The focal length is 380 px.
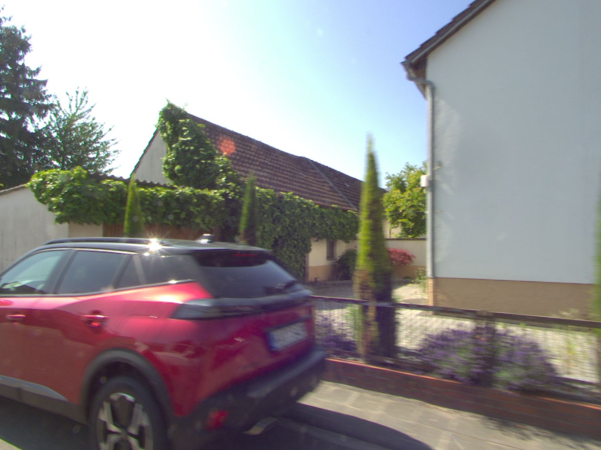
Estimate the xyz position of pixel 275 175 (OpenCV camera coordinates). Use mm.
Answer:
(-860, -1651, 13090)

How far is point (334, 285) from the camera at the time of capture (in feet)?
44.7

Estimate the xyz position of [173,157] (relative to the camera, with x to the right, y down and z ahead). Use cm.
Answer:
(-372, -190, 1108)

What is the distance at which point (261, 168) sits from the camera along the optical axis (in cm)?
1260

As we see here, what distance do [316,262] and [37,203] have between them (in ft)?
31.1

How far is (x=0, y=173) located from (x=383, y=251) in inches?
1300

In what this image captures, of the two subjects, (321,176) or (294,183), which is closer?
(294,183)

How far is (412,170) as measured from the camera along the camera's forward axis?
17818 mm

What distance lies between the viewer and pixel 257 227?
5287 mm

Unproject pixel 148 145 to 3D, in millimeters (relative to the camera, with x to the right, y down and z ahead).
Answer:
(-4960, -2485, 12316)

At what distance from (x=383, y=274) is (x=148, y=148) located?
10.6 meters

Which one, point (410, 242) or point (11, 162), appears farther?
point (11, 162)

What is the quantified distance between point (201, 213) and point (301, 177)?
24.1 feet

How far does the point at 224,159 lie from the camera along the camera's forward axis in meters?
10.4

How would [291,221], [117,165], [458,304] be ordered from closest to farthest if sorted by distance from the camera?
[458,304]
[291,221]
[117,165]

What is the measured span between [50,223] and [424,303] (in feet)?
27.1

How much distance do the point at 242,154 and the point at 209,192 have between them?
365 centimetres

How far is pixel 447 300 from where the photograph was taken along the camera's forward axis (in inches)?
293

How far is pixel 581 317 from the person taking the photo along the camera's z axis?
20.8 ft

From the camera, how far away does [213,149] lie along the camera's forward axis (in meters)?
10.7

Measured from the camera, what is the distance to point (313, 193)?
14602 millimetres

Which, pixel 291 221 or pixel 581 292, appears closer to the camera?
pixel 581 292

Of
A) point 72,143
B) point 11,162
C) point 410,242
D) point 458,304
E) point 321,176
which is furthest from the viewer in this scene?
point 72,143
